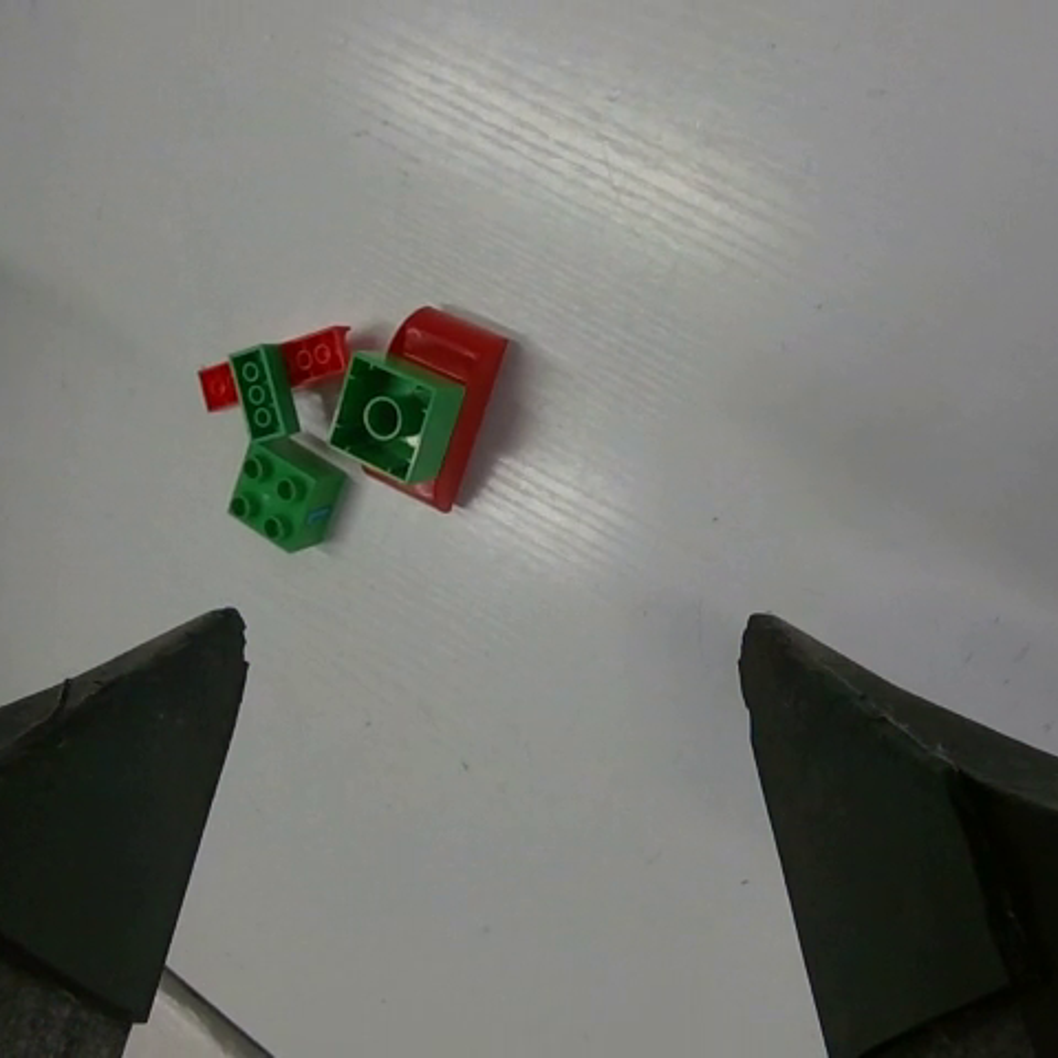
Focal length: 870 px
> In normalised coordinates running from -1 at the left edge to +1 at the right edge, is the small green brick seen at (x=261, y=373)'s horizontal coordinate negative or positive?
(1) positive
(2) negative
2
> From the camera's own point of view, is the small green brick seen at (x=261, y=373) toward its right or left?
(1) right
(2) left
2
